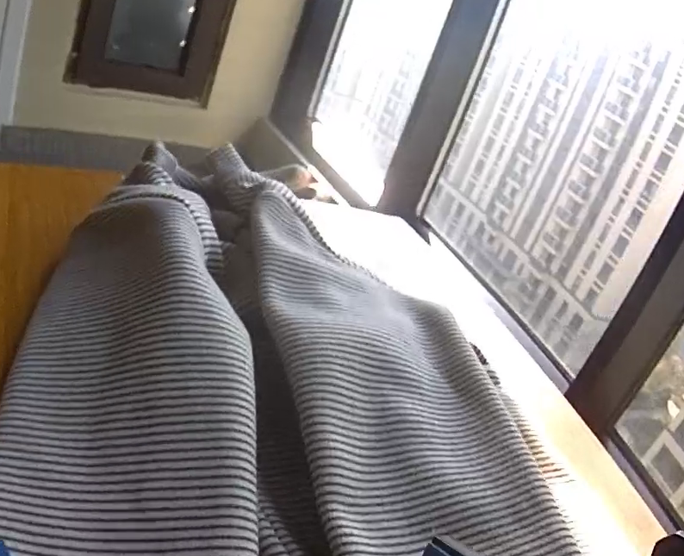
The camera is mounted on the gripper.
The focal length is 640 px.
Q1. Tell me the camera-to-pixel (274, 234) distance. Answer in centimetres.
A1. 35.7 cm

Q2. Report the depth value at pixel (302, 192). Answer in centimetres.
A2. 159.0 cm

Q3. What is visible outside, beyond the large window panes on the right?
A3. Tall buildings are outside, beyond the window panes.

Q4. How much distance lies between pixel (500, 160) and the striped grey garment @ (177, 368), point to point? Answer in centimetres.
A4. 116.9 cm

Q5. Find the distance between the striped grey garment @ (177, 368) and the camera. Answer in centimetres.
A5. 24.8 cm

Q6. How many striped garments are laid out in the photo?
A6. There is one striped garment.

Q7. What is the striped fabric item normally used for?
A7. Wearing as clothing

